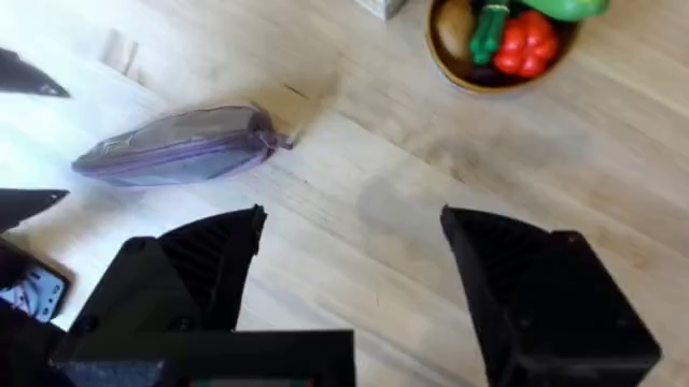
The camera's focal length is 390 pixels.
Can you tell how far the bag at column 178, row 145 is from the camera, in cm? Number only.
43.2
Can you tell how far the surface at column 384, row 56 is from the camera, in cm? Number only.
47.1
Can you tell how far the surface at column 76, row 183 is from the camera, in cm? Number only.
53.9
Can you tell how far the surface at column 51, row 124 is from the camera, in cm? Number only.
53.6
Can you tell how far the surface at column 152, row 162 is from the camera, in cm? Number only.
42.8
